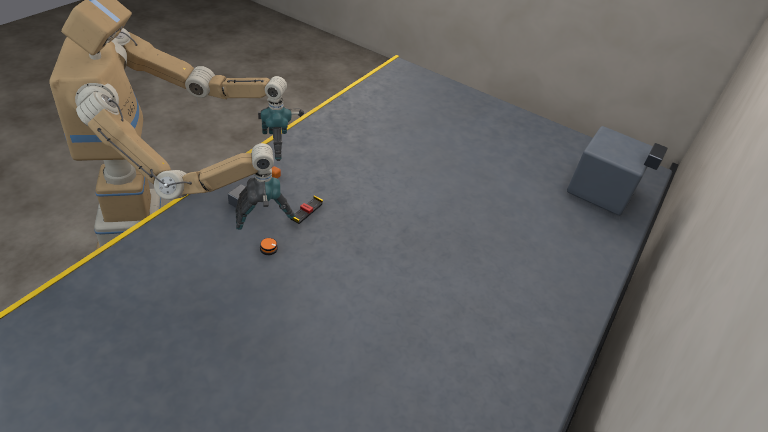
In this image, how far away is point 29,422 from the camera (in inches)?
64.20

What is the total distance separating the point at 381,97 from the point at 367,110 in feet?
0.536

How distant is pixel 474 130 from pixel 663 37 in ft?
6.164

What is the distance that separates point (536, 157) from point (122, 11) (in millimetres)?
1961

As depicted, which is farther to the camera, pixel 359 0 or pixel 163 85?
pixel 359 0

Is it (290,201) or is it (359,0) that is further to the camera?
(359,0)

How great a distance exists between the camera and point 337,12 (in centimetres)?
531.2

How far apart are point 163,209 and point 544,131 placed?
6.475 feet

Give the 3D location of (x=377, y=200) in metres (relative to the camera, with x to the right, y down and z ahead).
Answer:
(-0.029, -0.068, 2.512)

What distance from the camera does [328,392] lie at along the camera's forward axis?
181.0 cm

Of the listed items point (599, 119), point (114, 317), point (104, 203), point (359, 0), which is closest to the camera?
point (114, 317)

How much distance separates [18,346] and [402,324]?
1.242 meters

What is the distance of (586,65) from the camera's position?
4.317 metres

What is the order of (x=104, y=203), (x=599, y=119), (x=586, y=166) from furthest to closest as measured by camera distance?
(x=599, y=119) > (x=586, y=166) > (x=104, y=203)

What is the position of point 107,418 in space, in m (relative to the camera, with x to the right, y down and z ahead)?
(-0.808, 0.591, 1.666)

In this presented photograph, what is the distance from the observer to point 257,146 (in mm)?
1927

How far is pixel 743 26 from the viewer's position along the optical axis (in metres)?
3.640

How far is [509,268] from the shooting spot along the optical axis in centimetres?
230.4

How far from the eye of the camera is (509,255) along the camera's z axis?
2358mm

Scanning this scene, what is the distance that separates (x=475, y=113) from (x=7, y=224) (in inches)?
107.70

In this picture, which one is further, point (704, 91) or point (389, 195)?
point (704, 91)

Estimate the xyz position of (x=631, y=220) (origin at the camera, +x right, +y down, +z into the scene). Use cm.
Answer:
(113.7, 2.1, 262.0)

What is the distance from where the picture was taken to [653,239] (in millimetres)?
3309
